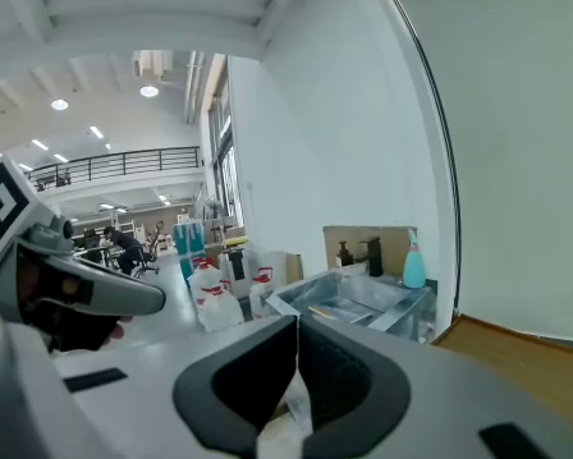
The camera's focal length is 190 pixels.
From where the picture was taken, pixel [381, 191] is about 80.0 cm away.
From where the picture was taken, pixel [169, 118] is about 565.6 cm away.
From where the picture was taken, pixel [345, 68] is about 80.1 cm away.
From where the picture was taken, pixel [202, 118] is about 590.5 cm away.
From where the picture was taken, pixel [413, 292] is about 56.5 cm away.
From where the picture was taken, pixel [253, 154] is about 211.2 cm away.
